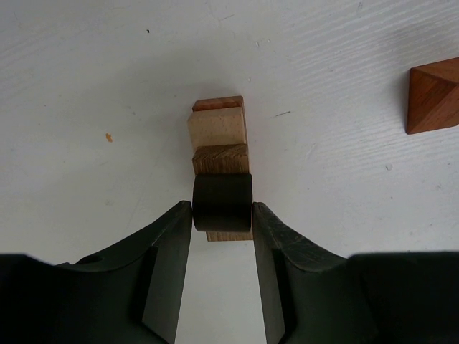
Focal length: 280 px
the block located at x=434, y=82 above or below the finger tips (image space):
above
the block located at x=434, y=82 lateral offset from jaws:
10.6 cm right
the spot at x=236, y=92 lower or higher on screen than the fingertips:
higher
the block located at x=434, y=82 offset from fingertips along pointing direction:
4.1 cm
